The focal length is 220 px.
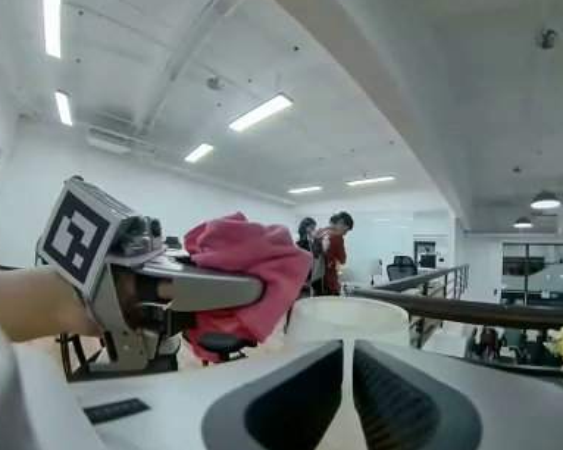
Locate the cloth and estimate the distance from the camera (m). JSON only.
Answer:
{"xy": [246, 269], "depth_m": 0.209}

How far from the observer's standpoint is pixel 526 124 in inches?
74.87

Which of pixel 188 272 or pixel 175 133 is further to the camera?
pixel 175 133

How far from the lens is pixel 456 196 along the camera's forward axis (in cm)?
261.5

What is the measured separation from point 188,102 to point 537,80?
5319 millimetres

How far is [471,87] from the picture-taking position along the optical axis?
1.916 meters

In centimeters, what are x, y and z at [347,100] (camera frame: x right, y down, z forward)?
(94.6, -199.1, 314.0)

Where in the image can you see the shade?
(346, 319)

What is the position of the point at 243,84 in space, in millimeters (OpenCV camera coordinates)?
(-686, -2118, 3194)

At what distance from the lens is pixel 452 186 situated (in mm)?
2298

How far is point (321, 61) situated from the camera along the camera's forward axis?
2466 millimetres

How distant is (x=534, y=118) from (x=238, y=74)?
4.563m

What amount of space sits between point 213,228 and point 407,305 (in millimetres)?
851

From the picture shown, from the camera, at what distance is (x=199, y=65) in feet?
9.257

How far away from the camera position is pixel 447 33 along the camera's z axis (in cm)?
141.9

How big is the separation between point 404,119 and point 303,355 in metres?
1.690

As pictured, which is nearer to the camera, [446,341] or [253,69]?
[446,341]

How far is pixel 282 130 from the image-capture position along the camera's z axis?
4.402 metres

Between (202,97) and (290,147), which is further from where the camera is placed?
(290,147)
